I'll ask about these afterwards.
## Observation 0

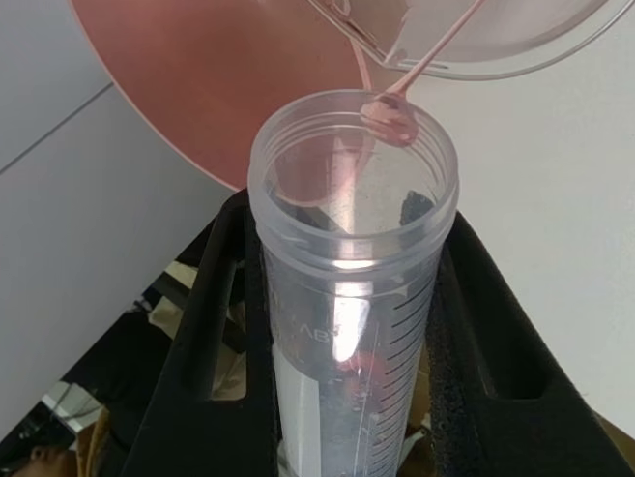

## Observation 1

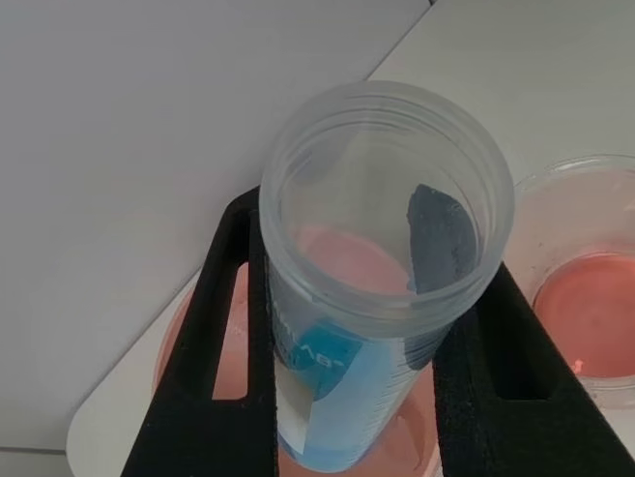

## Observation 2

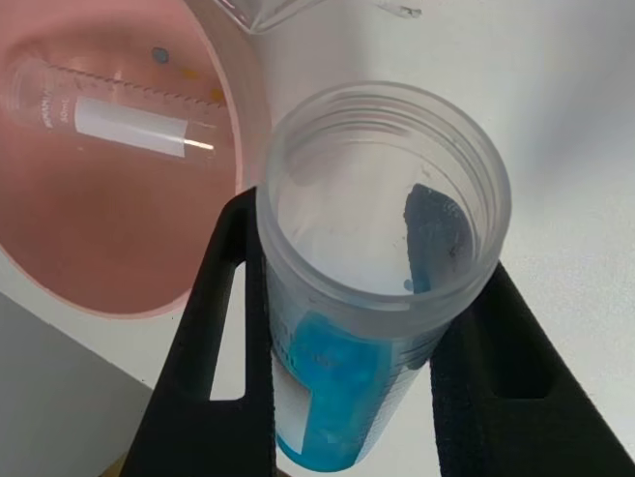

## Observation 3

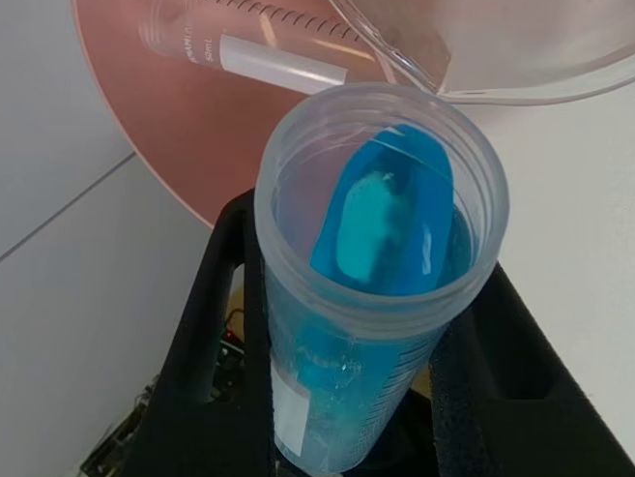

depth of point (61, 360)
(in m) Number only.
0.503
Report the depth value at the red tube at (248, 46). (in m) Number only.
0.227
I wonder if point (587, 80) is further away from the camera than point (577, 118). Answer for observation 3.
No.
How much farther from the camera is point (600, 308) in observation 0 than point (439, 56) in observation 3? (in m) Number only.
0.189
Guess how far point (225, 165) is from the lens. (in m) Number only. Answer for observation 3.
0.284
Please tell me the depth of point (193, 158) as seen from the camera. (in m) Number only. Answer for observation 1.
0.357
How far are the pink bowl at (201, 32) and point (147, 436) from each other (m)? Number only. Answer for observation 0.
0.248
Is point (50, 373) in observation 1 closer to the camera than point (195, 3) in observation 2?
No.
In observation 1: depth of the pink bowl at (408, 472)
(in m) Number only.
0.285
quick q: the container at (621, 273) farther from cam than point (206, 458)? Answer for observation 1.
Yes.
